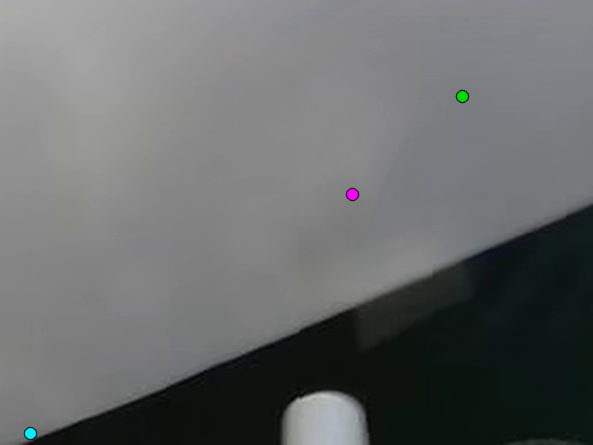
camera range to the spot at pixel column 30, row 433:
50 cm
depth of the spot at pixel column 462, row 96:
43 cm
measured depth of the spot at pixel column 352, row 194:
45 cm
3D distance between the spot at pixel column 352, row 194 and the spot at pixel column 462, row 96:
7 cm
